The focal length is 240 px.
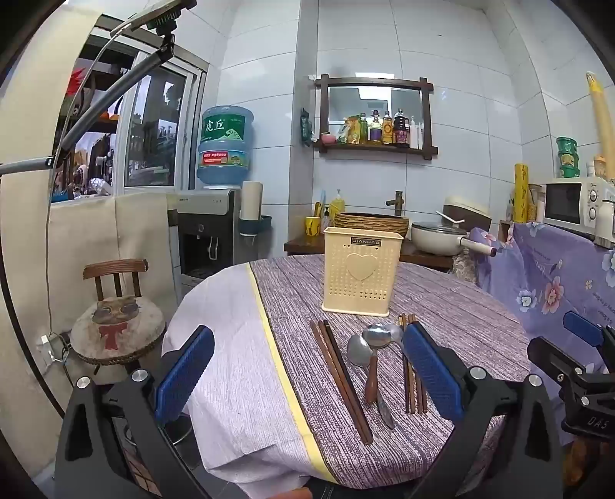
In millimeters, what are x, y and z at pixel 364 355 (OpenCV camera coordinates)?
(76, 131, 292)

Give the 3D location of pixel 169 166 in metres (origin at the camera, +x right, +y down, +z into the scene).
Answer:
(-0.702, -0.462, 0.976)

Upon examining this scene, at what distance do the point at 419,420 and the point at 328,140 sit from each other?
4.630 ft

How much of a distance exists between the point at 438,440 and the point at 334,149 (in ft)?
4.83

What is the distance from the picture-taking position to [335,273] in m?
0.42

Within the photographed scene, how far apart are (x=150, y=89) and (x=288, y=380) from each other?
129.0 centimetres

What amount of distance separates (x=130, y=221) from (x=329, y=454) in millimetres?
1010

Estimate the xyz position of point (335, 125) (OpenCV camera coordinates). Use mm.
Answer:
(176, -851, 1339)

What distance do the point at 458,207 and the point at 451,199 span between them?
0.08 meters

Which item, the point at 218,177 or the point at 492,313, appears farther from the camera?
the point at 218,177

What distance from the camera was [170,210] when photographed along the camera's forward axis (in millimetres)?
971

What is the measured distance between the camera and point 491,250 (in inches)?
27.88

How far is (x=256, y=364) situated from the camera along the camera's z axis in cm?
28.2

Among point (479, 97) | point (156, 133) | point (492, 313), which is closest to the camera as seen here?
point (492, 313)

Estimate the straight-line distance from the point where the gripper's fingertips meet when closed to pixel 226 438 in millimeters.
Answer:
162

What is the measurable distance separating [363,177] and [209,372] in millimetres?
1364

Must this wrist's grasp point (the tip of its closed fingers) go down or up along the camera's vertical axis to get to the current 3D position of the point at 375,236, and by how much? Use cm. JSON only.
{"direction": "up", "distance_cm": 7.1}

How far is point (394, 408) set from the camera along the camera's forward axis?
20.8 centimetres

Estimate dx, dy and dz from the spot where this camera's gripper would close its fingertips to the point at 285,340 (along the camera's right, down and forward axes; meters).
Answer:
(-0.035, 0.091, 0.212)

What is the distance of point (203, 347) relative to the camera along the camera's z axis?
0.09 meters

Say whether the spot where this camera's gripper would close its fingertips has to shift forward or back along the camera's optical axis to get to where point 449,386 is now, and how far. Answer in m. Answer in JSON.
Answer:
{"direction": "back", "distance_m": 0.069}

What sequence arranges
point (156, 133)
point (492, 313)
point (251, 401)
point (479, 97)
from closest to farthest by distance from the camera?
point (251, 401) → point (492, 313) → point (156, 133) → point (479, 97)

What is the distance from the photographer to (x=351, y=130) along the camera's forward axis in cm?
124.1

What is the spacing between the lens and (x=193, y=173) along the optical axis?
1.09 m

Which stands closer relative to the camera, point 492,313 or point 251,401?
point 251,401

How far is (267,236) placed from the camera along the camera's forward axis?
3.928 ft
